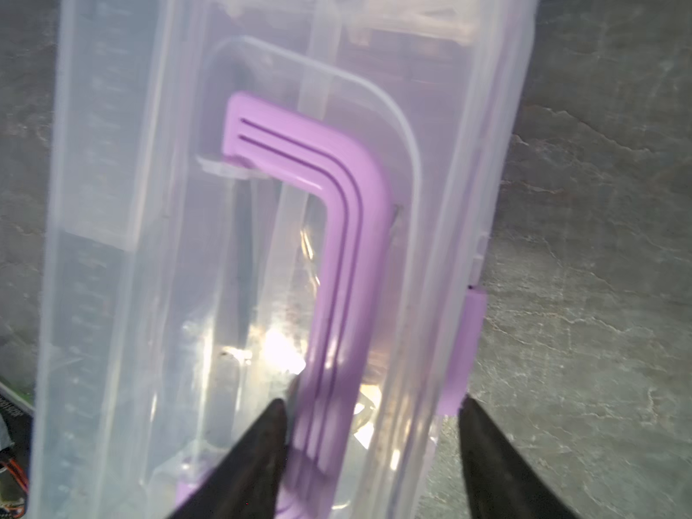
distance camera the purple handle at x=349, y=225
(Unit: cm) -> 7.4
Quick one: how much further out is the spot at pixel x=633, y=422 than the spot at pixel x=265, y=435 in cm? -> 8.2
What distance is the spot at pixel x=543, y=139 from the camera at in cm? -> 16.5
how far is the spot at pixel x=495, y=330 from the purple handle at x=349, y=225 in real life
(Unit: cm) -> 15.5
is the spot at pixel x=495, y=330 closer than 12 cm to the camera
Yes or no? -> no
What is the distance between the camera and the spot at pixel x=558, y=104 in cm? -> 16.1
